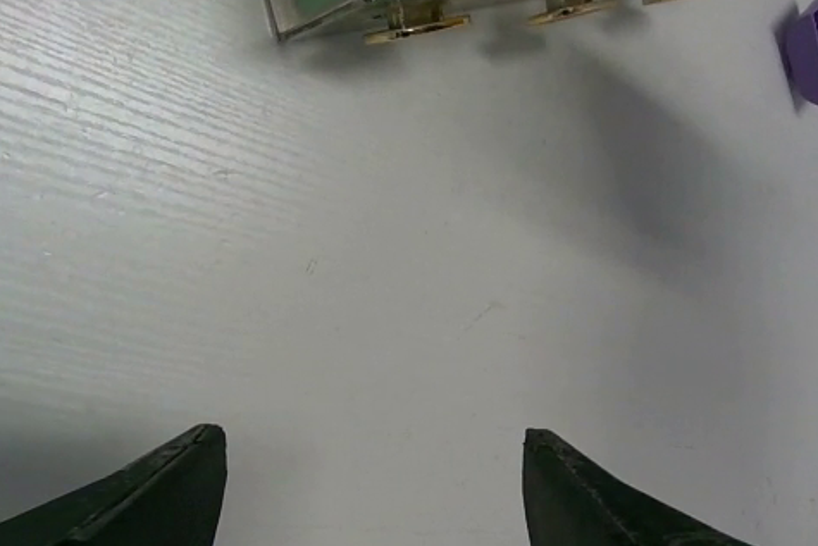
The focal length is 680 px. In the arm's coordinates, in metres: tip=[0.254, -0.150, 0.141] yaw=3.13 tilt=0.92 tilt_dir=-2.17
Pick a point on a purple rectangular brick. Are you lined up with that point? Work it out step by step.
Purple rectangular brick: pixel (815, 42)
Going straight down, the gripper lands at: (183, 366)
Gap right in the image ≈ 0.380 m
Gap up in the image ≈ 0.171 m
Image right, in the arm's axes = (cos(yaw), sin(yaw)) = (cos(3.13), sin(3.13)) = (-1.000, 0.012)
Image up, in the arm's axes = (-sin(yaw), cos(yaw)) = (-0.012, -1.000)
Move = gap right × image right + gap up × image up = 0.380 × (-1.000, 0.012) + 0.171 × (-0.012, -1.000) = (-0.382, -0.166) m
New position = tip + move = (0.254, -0.150) + (-0.382, -0.166) = (-0.128, -0.316) m
Distance to move = √((-0.382)² + (-0.166)²) = 0.417 m
Lined up (within 0.02 m)? 0.417 ≥ 0.02, so no
